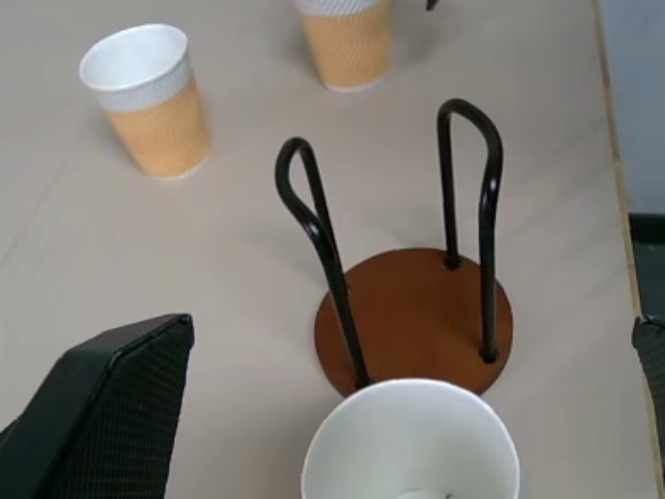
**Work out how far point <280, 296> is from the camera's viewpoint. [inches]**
The depth is 15.4 in.

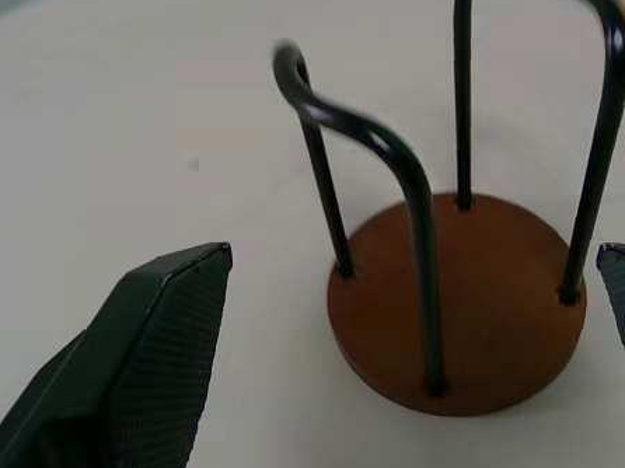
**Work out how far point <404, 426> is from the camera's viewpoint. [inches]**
The depth is 7.5 in.

